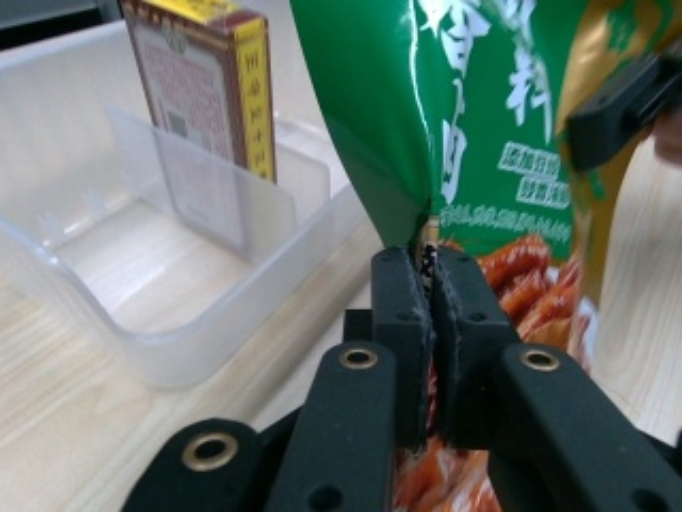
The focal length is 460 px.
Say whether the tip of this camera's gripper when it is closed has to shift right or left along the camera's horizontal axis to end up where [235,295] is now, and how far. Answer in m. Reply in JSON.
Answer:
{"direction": "left", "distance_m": 0.059}

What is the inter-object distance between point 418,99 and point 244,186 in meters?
0.135

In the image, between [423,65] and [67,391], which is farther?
[67,391]

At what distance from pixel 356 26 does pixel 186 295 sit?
0.180 meters

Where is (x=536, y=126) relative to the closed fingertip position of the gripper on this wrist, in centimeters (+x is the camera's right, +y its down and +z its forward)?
(3.9, -4.6, 2.2)

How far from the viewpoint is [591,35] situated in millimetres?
140

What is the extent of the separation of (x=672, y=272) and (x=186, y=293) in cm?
28.8

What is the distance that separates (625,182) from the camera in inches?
13.15

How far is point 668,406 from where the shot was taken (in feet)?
0.684

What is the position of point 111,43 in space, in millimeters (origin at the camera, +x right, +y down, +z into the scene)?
(-118, -110, 249)

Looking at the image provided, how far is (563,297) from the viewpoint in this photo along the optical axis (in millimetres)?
139

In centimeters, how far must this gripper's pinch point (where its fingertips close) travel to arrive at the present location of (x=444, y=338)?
3.2

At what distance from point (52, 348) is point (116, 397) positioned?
0.042m

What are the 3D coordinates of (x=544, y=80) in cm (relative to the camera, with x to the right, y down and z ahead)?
(6.2, -5.3, 13.5)

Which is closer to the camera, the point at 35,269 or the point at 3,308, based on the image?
the point at 35,269

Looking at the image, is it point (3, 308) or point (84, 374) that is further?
point (3, 308)

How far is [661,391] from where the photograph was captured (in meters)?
0.214

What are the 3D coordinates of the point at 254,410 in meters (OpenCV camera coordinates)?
(-0.037, 0.067, 0.203)

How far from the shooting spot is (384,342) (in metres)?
0.076

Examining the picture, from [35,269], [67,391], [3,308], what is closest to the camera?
[35,269]

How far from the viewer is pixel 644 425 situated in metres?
0.202

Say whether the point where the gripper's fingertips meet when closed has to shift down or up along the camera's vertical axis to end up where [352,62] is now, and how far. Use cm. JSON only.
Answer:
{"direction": "up", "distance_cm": 5.0}

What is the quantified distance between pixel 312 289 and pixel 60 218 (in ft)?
0.471

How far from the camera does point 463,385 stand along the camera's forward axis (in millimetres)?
76

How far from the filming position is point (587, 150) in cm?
13.7

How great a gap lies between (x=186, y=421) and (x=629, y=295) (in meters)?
0.245

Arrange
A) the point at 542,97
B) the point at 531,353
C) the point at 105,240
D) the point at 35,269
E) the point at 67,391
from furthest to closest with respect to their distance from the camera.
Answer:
the point at 105,240
the point at 67,391
the point at 35,269
the point at 542,97
the point at 531,353
